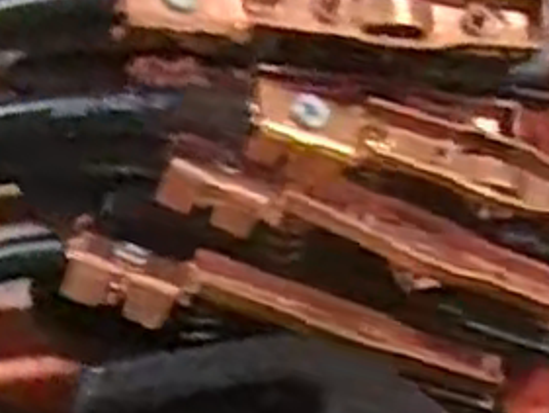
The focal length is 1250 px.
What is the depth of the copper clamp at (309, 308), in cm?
26.5
